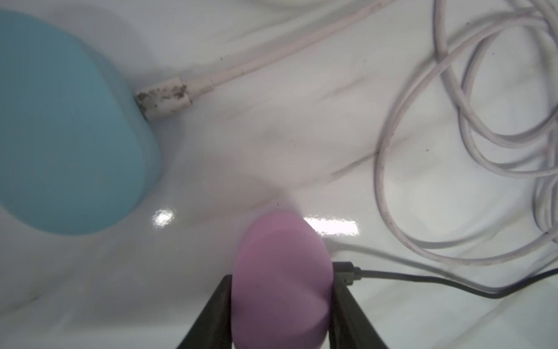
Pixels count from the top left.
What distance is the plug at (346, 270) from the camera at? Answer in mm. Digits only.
107
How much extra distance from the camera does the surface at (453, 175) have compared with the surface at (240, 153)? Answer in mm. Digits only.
28
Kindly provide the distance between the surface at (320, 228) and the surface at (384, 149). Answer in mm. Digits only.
49
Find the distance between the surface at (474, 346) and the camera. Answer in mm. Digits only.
159
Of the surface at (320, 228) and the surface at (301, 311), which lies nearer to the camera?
surface at (301, 311)
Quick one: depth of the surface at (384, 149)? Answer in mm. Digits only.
105
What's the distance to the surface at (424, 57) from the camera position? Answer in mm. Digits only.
101
